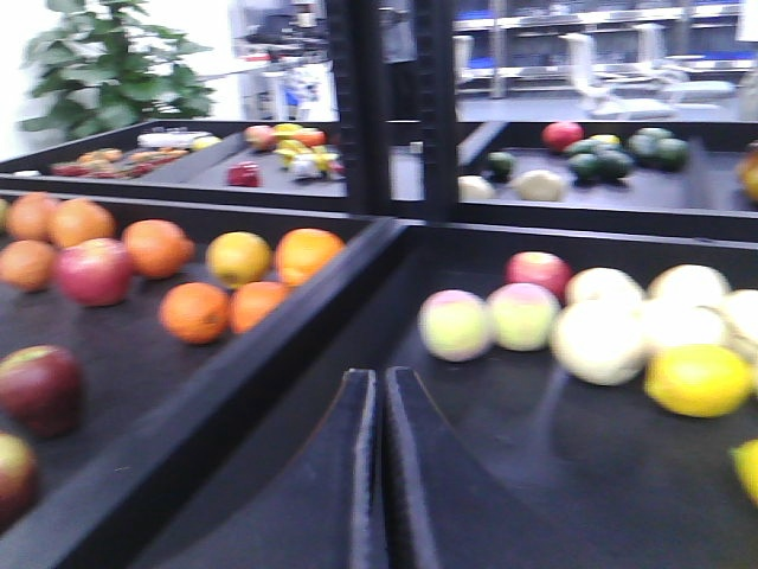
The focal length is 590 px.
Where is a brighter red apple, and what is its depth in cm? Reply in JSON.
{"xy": [92, 269], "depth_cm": 79.7}
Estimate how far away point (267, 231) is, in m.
0.99
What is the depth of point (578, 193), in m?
1.18
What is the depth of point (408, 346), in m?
0.69
